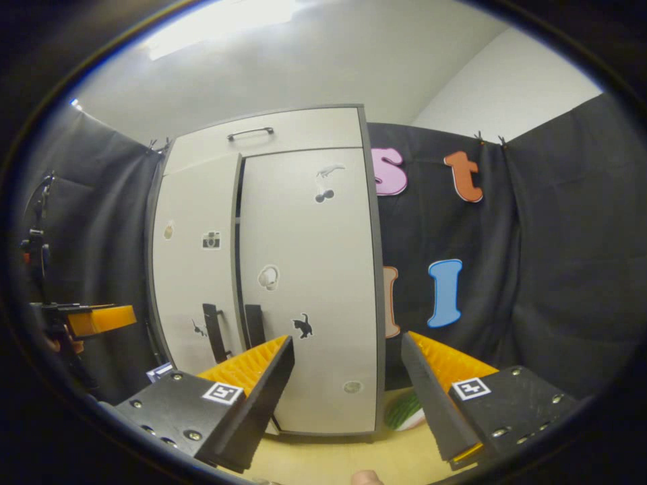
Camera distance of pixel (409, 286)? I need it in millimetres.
737

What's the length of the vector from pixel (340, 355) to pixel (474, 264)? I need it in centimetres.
69.1

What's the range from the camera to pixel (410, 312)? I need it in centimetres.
73.5

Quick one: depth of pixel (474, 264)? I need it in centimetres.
71.2

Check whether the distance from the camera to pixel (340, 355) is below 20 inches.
yes

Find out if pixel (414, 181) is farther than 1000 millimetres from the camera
no

